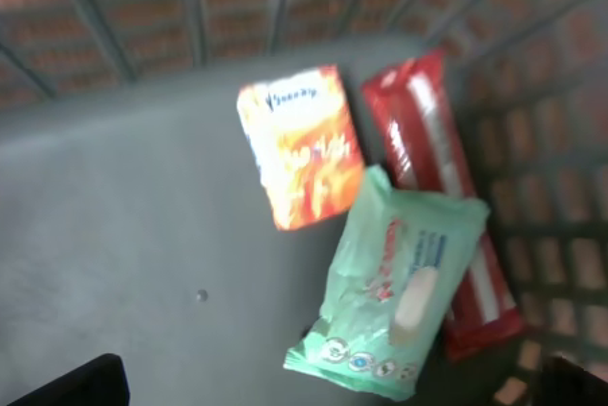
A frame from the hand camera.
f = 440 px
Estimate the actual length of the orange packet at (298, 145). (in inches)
2.9 in.
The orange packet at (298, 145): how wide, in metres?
0.053 m.
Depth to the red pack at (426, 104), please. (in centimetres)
25.1 cm.
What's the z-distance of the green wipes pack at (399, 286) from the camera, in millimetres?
231 mm.
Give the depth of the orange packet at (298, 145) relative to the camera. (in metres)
0.219 m.
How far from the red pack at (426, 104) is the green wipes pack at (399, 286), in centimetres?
10.5 cm.
